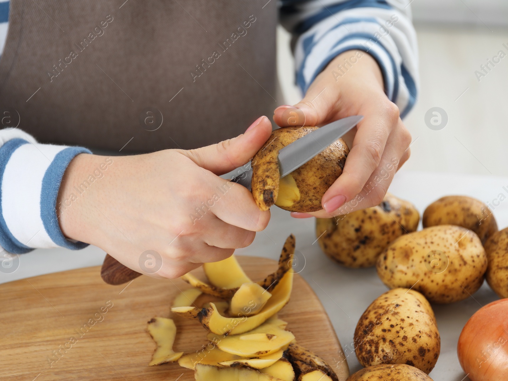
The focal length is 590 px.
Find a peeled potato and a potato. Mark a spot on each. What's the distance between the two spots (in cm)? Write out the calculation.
Peeled potato: at (299, 179), depth ≈ 36.4 cm
Potato: at (435, 262), depth ≈ 41.7 cm
Gap across the image ≈ 12.0 cm
Depth gap = 41.7 - 36.4 = 5.3 cm
Total distance = sqrt(gap across the image^2 + depth gap^2) = sqrt(12.0^2 + 5.3^2) = 13.1 cm
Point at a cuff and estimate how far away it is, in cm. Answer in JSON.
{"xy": [28, 195], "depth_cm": 39.3}
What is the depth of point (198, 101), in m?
0.561
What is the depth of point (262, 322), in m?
0.420
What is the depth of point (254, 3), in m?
0.539
